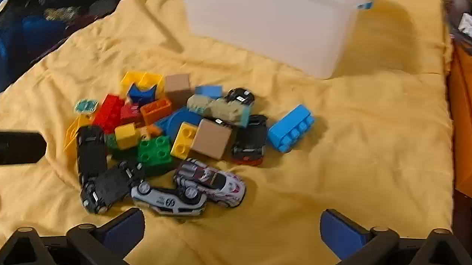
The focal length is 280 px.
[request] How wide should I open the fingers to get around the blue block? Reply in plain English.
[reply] The blue block has a width of 2.6 cm.
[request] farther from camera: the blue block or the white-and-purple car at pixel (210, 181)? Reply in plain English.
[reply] Comparing how far the blue block and the white-and-purple car at pixel (210, 181) are from the camera, the farther is the blue block.
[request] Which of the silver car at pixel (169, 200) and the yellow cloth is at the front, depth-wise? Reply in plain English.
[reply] For the silver car at pixel (169, 200) versus the yellow cloth, closer to the camera is the silver car.
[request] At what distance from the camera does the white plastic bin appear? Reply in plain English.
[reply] The range from the camera to the white plastic bin is 28.8 cm.
